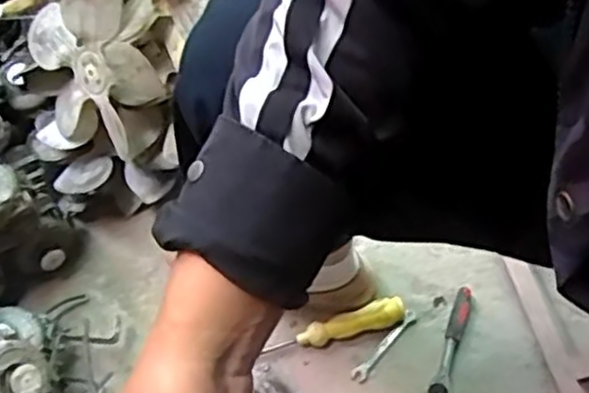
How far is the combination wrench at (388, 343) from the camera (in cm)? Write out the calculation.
Opposite edges: (416, 313), (354, 380)
Real size across the line of sight ≈ 10.4 cm
Size in the image = √((416 − 354)² + (380 − 313)²) = 91 px
Focal length ≈ 720 px
Distance = focal length × real size ÷ size in the image = 720 × 10.4 ÷ 91 = 82.3 cm
